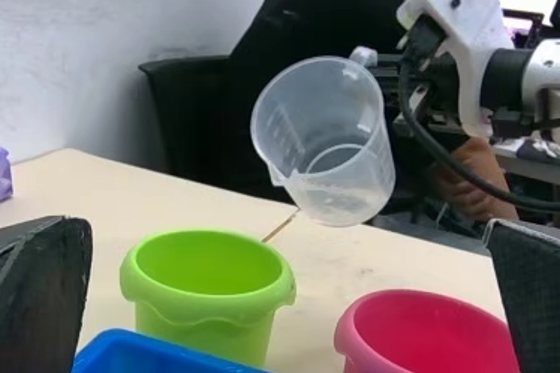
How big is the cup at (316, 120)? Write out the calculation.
Real span ≈ 12.4 cm
Edge pixels: (306, 60), (336, 227)
Span in the image = sqrt((336 - 306)^2 + (227 - 60)^2) = 170 px
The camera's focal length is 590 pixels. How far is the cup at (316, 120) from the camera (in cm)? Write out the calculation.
Depth = focal length * real span / span in the image = 590 * 12.4 / 170 = 43.0 cm
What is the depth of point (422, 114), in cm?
38.9
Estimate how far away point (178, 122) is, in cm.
103.0
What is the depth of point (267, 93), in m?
0.41
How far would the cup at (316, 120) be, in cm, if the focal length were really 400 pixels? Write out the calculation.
Depth = focal length * real span / span in the image = 400 * 12.4 / 170 = 29.2 cm
